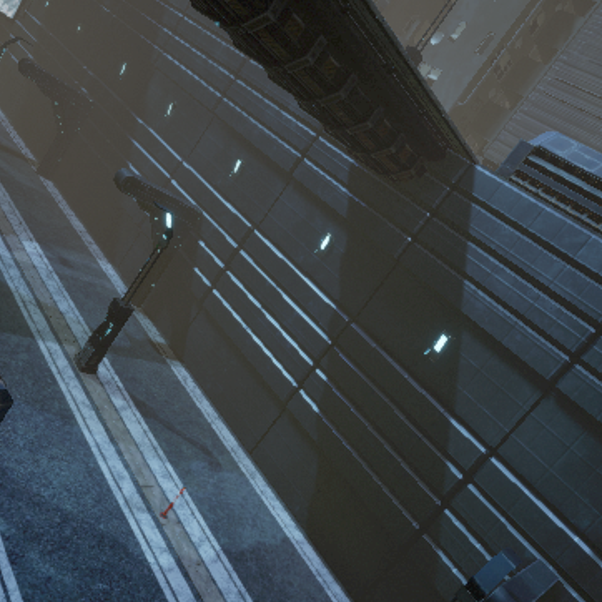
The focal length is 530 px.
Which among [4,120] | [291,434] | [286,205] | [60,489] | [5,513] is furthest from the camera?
[4,120]

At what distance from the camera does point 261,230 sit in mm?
20932

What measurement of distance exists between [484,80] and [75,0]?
24.6 m

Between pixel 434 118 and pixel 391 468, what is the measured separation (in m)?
10.0

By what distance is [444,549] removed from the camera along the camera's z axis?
13300mm

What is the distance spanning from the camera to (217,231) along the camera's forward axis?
21.8 metres

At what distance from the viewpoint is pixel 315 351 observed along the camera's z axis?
17.4 meters

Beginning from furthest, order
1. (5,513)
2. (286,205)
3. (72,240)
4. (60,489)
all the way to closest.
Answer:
(72,240), (286,205), (60,489), (5,513)

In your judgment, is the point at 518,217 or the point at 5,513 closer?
the point at 5,513

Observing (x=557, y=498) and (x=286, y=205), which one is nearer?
(x=557, y=498)

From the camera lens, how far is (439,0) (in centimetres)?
3664

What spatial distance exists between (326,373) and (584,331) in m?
7.82

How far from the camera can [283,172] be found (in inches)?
815

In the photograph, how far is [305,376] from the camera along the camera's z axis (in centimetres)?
1751

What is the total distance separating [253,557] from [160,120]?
20.5 metres

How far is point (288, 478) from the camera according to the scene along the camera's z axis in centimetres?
1702

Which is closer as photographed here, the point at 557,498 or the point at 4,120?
the point at 557,498

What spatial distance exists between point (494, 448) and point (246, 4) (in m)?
11.7

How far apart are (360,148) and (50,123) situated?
961 inches

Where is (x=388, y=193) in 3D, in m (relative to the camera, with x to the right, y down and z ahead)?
(2.87, -3.38, 17.31)

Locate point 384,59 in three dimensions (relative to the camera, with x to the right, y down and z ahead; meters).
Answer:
(2.16, -5.98, 13.76)

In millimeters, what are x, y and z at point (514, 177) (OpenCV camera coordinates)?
(6259, -3549, 15382)

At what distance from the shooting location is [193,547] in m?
12.8
